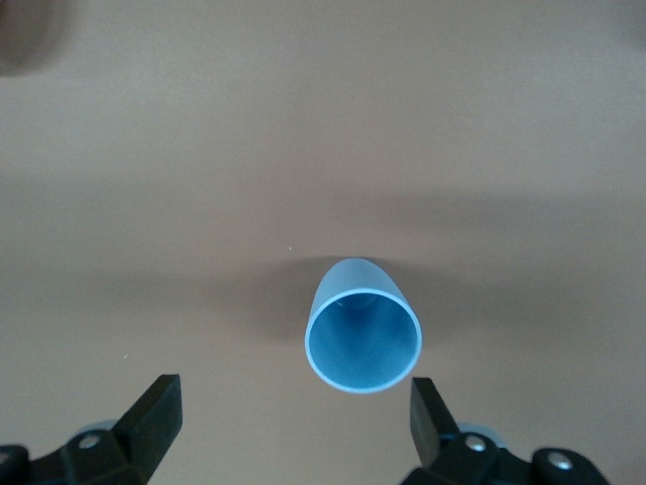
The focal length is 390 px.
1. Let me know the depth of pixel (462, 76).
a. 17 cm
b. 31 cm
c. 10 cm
b
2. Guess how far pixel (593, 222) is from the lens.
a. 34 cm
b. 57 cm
a
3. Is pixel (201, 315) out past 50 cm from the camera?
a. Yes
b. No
b
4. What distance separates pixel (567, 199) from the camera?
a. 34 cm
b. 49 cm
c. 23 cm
a
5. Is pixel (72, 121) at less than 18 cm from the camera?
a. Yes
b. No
b
